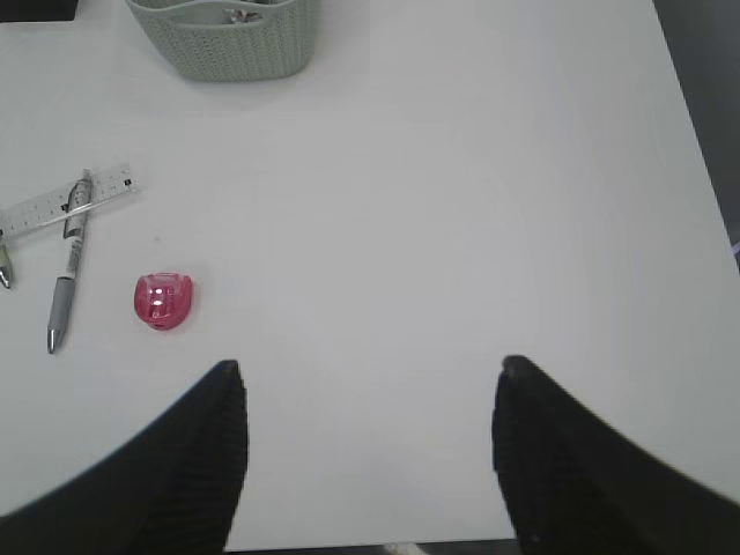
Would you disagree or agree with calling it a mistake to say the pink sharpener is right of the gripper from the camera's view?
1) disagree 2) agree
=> 2) agree
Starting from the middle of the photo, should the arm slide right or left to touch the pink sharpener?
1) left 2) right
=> 1) left
